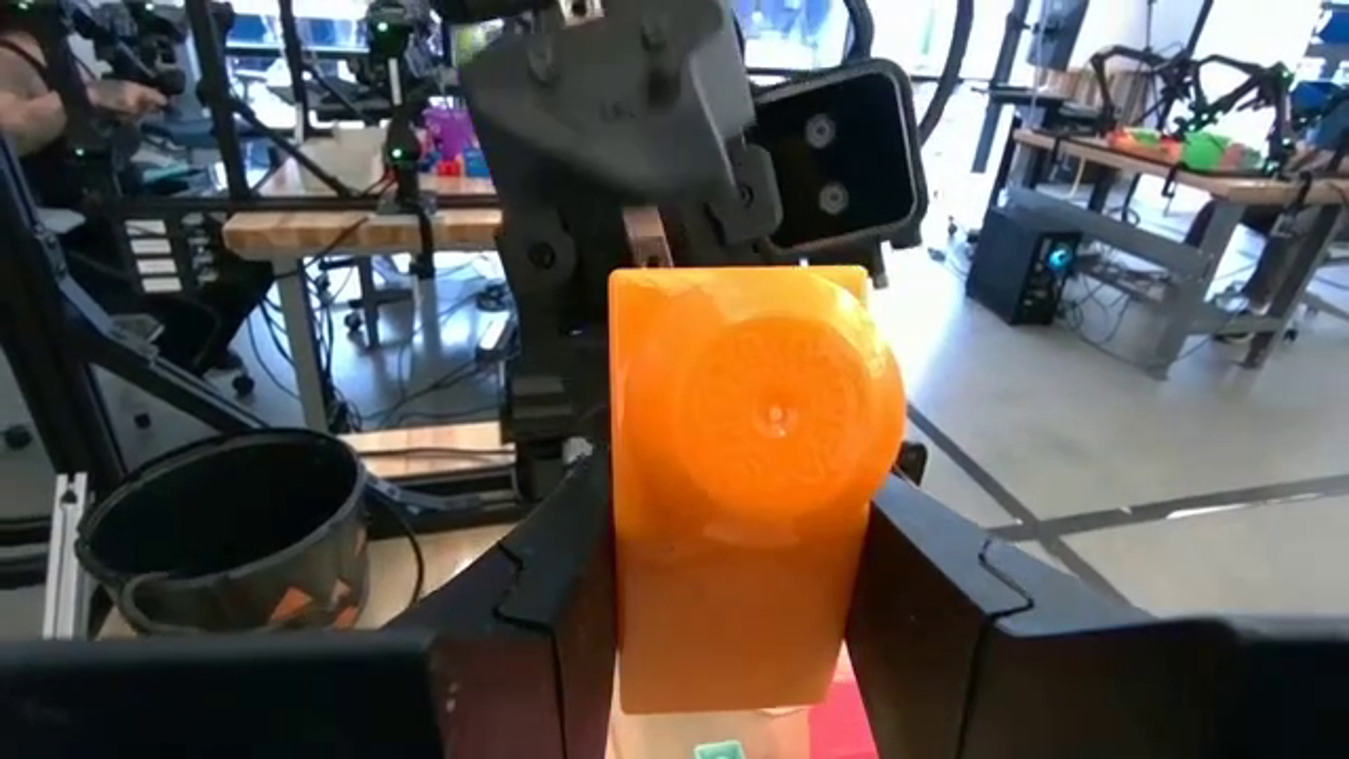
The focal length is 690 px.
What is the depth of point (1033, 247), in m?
3.33
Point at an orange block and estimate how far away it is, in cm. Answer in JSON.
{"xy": [755, 391], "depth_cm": 6.7}
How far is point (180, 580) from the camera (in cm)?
40.8
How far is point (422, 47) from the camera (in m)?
1.49
